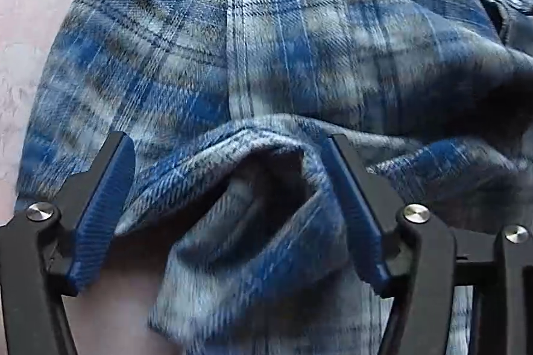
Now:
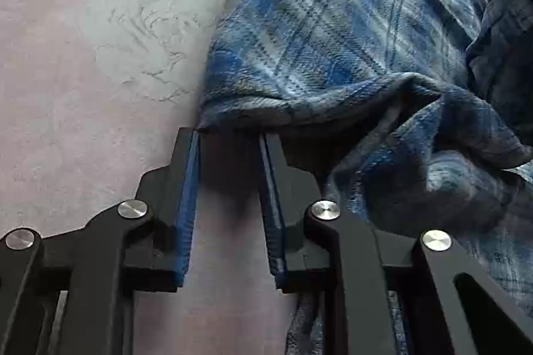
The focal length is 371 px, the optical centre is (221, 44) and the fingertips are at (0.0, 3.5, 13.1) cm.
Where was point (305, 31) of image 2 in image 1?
[151, 68]
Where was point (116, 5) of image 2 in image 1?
out of view
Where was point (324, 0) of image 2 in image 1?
[177, 20]
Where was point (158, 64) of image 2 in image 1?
out of view
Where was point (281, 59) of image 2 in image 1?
[116, 115]
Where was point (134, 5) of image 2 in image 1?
out of view
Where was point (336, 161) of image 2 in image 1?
[179, 236]
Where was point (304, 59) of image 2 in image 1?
[152, 103]
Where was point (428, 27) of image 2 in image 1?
out of view
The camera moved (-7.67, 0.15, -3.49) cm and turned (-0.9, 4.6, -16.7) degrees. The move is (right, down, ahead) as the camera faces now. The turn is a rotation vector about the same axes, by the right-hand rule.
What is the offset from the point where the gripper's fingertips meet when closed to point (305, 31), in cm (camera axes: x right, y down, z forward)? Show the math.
Same point in image 1: (151, 68)
Lens distortion: small
Corrected for the turn = (151, 68) rotated by (0.9, -4.6, 16.7) degrees = (117, 37)
Parallax in x = 117 - 305 = -188 px
Pixels from centre = 117 - 221 = -104 px
Depth = (focal length * move right - pixels from centre * move ahead) / parallax = (371 * (-7.67) - (-104) * (-3.49)) / (-188) = (-2845.57 - 362.96) / (-188) = -3208.53 / (-188) = 17.1 cm
Right of the camera = (x - centre x) * depth / focal length = (305 - 221) * 17.1 / 371 = 3.9 cm
Down from the camera = (y - centre y) * depth / focal length = (31 - 44) * 17.1 / 371 = -0.6 cm
Offset = (right, down, depth) - fingertips = (3.9, -0.6, 17.1) - (0.0, 3.5, 13.1) = (3.9, -4.1, 4.0) cm
Between the fingers? no
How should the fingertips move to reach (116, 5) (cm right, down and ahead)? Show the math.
Same point in image 1: out of view, so can't triangulate
Estimated depth ~ 14.5 cm
Right of the camera ~ -4.3 cm
Down from the camera ~ -1.6 cm
Offset = (right, down, depth) - fingertips = (-4.3, -1.6, 14.5) - (0.0, 3.5, 13.1) = (-4.3, -5.1, 1.4) cm
Between the fingers? no
